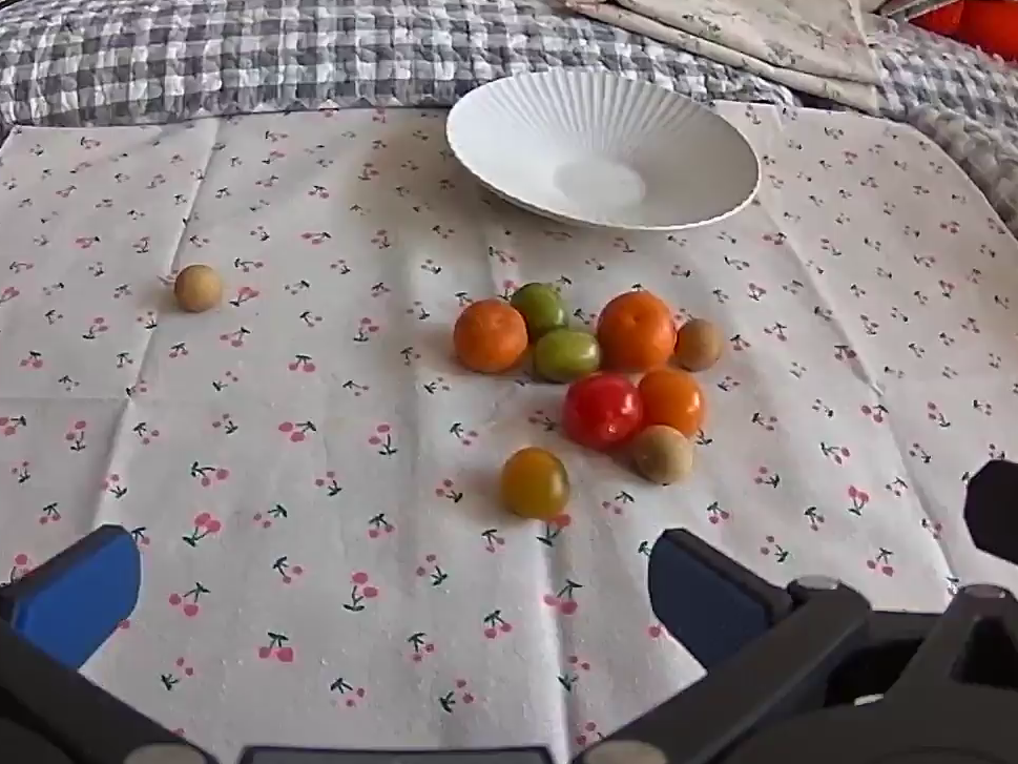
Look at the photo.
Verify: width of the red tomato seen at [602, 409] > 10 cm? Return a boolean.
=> False
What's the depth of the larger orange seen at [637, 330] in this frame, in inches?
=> Roughly 15.0 in.
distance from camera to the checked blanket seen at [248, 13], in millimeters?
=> 617 mm, roughly.
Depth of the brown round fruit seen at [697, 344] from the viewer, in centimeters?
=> Maybe 38.7 cm.
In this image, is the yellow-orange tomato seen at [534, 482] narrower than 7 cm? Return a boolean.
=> True
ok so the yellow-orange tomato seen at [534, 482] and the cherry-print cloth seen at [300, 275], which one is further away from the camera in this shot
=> The cherry-print cloth is deeper.
